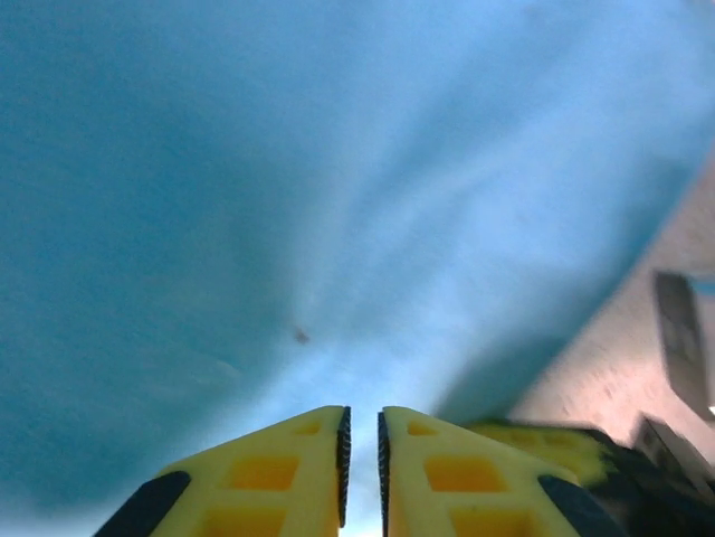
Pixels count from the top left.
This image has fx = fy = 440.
Quick one: depth of the spot at (x=199, y=115)? Reply in plain English.
8.7cm.
depth of the spot at (x=507, y=425)
Reply in plain English.
It's 16.1cm away.
What's the distance to the spot at (x=312, y=418) from the camera position? Reply in plain English.
I'd say 8.1cm.
Estimate how far the spot at (x=408, y=267) lies from the spot at (x=619, y=515) in the physical scene. Reply in plain English.
Around 8.2cm.
